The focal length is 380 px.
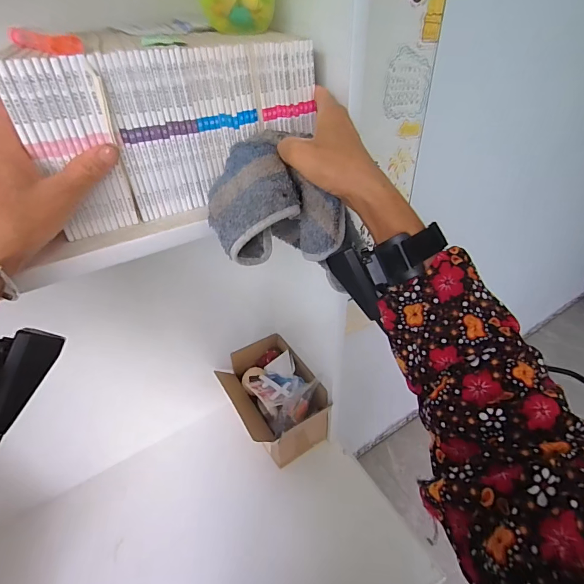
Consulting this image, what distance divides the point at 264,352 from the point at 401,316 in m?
0.548

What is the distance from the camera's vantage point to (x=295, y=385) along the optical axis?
713mm

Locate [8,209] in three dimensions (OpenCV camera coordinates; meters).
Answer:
(-0.187, -0.055, 0.265)

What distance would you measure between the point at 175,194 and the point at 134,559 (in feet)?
1.921

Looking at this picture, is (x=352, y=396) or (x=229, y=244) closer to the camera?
(x=229, y=244)

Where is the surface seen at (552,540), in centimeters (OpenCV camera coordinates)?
(13.1, 12.4, 19.0)

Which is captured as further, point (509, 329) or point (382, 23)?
point (382, 23)

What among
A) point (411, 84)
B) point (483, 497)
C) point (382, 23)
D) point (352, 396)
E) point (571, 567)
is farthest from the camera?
point (352, 396)

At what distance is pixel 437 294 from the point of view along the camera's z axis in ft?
0.890

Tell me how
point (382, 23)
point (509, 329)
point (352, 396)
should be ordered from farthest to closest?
point (352, 396)
point (382, 23)
point (509, 329)

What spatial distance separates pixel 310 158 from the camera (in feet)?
1.013

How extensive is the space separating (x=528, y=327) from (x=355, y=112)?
180.8 centimetres

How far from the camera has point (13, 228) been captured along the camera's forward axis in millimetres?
265

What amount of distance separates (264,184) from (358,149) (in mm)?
84

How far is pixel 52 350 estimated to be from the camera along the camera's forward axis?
0.290 metres

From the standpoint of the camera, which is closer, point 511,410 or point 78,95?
point 511,410

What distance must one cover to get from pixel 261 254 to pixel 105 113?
0.164m

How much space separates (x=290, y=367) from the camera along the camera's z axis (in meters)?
0.740

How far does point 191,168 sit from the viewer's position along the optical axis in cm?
36.1

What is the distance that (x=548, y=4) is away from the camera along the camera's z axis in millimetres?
1560

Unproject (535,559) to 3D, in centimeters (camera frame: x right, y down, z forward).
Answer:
(12.3, 13.4, 19.2)

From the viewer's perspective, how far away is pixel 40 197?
280 mm

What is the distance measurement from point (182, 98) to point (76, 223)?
140 millimetres
